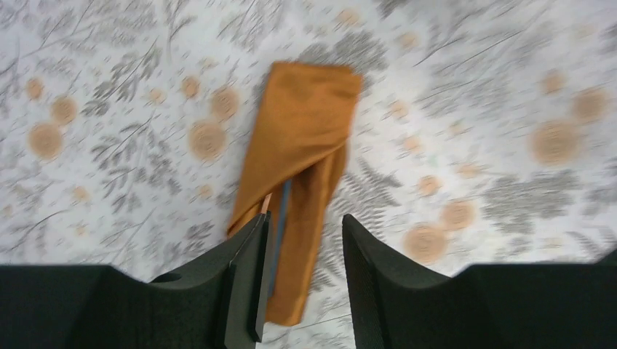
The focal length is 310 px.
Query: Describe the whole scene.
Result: A folded piece of orange-brown material lies on a white surface printed with grey sprigs and tan dots. Something thin and greyish shows in the gap between its folds. Two dark gripper fingers reach in from the bottom of the view.
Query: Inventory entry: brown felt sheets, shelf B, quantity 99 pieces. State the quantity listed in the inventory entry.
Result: 99 pieces
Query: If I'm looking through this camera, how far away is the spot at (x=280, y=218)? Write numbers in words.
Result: Three hundred millimetres
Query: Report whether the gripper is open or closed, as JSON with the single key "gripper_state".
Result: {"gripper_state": "open"}
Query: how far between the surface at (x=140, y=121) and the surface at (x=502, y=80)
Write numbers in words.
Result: Three hundred forty-nine millimetres
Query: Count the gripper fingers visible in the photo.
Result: Two
